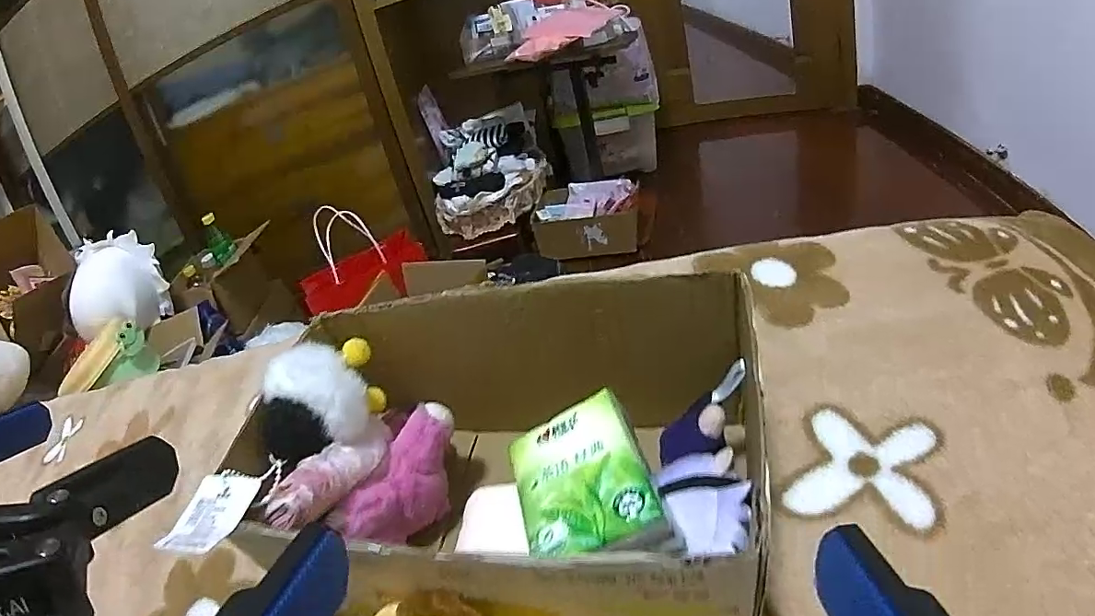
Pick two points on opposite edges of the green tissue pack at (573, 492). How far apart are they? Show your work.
Physical size ≈ 5.2 cm
Opposite edges: (523, 512), (646, 464)
Size in pixels = √((646 - 523)² + (512 - 464)²) = 132 px
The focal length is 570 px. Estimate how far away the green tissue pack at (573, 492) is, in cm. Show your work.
Depth = focal length · physical size / size in pixels = 570 · 5.2 / 132 = 22.5 cm
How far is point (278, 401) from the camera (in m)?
0.26
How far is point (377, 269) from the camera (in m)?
0.91
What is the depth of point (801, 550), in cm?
25.5
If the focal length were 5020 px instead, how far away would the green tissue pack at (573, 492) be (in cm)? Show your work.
Depth = focal length · physical size / size in pixels = 5020 · 5.2 / 132 = 197.8 cm
